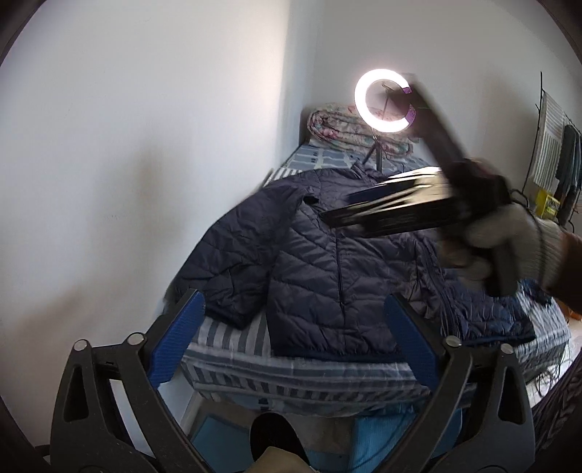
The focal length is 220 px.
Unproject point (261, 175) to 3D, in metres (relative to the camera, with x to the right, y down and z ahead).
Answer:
(-0.099, -0.178, 0.718)

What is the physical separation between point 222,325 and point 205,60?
1.319 feet

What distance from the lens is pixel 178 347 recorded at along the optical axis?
0.079m

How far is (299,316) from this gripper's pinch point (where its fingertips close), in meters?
0.164

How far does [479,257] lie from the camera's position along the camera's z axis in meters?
0.108

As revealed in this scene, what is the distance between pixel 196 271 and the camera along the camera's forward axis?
1.078ft

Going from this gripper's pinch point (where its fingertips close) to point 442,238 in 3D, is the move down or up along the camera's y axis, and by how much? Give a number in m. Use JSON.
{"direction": "up", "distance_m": 0.029}

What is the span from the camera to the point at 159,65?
17.6 cm

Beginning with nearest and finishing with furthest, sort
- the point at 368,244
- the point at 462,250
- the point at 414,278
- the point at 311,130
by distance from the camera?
the point at 462,250
the point at 414,278
the point at 368,244
the point at 311,130

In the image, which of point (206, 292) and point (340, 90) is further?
point (340, 90)

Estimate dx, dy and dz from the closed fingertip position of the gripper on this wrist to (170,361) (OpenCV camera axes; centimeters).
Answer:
(-5.0, 1.9, -6.1)

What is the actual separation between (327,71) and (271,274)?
1.755 metres

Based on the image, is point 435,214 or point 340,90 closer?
point 435,214

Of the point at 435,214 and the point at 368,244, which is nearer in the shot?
the point at 435,214

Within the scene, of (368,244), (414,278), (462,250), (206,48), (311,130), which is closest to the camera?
(462,250)

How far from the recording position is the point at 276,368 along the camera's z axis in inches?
9.30

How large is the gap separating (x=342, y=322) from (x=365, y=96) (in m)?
0.850

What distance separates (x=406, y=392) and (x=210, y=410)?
447 mm

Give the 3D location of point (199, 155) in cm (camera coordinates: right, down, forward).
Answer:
(-15.4, -12.5, 33.7)

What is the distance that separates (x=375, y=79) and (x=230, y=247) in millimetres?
824

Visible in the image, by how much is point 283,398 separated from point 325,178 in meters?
0.650

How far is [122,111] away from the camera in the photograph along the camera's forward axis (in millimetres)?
153

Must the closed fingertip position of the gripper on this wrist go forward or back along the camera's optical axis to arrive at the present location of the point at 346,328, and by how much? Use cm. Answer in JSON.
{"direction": "forward", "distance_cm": 14.2}

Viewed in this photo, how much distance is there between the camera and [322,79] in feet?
4.847

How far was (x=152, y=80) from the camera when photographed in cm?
17.7

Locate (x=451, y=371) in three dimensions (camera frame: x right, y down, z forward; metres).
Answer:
(0.052, 0.046, 0.047)

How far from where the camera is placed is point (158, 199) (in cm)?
25.4
